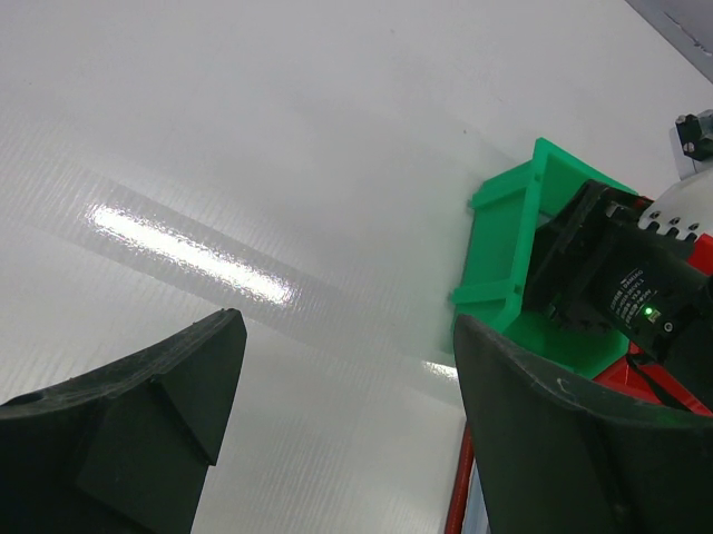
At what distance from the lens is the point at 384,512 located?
0.34m

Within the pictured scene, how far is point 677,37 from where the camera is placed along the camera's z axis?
0.55 meters

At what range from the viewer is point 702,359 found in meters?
0.21

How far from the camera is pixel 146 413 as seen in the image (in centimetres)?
8.1

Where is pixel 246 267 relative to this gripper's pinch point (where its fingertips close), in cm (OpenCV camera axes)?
(-7.9, -2.2, 17.4)

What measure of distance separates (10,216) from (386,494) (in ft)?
1.11

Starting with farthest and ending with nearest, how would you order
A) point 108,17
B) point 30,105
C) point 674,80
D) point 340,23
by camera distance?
point 674,80
point 340,23
point 108,17
point 30,105

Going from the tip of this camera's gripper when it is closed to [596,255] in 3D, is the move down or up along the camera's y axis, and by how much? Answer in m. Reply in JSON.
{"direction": "up", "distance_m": 0.029}

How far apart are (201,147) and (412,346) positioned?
232 mm

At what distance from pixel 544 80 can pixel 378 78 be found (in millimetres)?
203

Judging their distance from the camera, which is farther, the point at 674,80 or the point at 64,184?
the point at 674,80

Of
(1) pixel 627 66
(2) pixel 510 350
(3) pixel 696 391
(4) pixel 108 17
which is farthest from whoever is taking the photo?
(1) pixel 627 66

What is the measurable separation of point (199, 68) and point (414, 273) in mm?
237

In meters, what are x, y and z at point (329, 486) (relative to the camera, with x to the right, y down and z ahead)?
(-0.022, 0.165, 0.329)

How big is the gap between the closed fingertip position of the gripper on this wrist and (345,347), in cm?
20.1

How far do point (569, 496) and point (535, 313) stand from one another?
13.38 inches

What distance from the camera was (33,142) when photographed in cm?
28.1

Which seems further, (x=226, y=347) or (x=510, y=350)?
(x=226, y=347)

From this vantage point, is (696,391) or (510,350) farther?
(696,391)

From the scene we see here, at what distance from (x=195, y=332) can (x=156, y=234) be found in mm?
218

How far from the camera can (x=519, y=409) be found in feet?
0.27

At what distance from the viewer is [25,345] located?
271 millimetres

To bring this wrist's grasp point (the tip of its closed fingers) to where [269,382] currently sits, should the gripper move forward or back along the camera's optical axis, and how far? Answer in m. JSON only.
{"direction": "forward", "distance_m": 0.173}

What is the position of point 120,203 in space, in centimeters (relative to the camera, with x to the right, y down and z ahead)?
(-16.6, -5.1, 29.7)

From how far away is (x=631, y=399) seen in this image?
0.07m

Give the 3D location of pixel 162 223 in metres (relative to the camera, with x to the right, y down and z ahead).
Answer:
(-0.140, -0.037, 0.305)

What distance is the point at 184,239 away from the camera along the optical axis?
0.31 meters
